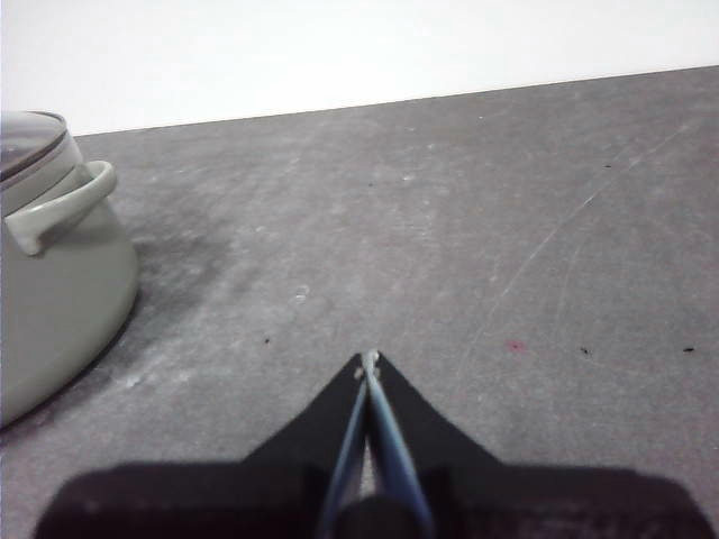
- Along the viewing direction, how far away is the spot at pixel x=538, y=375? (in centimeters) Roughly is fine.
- 28 centimeters
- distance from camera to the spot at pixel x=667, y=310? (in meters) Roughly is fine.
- 0.30 meters
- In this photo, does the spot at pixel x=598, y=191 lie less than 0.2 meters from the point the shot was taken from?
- No
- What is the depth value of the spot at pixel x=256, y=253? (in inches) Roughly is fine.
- 17 inches
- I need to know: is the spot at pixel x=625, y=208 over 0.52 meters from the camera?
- No
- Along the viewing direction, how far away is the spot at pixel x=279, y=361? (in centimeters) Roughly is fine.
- 32 centimeters
